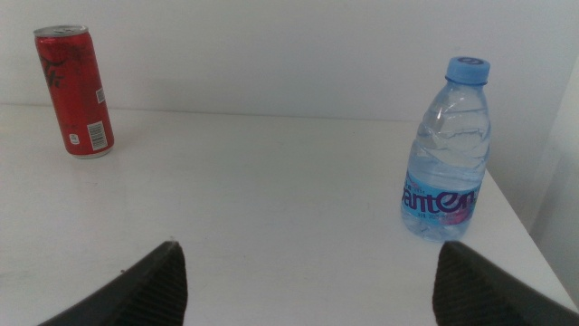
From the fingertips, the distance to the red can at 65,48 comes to 434 mm.
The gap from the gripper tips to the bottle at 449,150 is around 268 mm.
